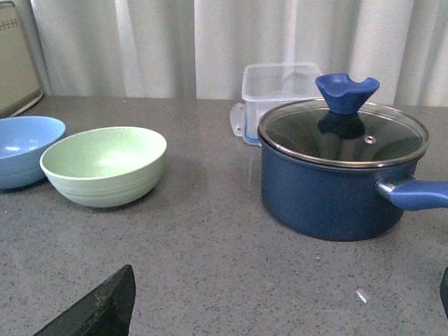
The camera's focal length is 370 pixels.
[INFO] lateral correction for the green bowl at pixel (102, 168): Left
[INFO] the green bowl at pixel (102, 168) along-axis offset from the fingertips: 34.8 centimetres
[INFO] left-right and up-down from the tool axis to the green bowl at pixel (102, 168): 19.8 centimetres to the left, 14.1 centimetres down
